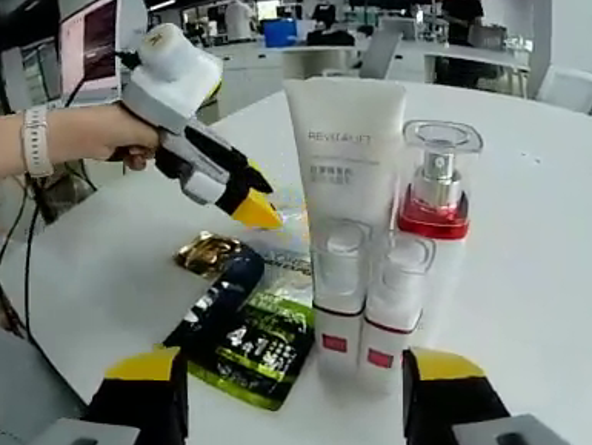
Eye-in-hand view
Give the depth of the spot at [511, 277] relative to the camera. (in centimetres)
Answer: 26.6 centimetres
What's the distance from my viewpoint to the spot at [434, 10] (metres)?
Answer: 3.827 metres
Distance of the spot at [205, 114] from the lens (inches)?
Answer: 135.5 inches
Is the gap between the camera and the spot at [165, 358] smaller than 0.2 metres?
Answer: Yep
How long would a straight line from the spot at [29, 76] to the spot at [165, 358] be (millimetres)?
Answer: 5724 millimetres
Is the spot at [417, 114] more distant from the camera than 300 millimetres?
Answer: Yep
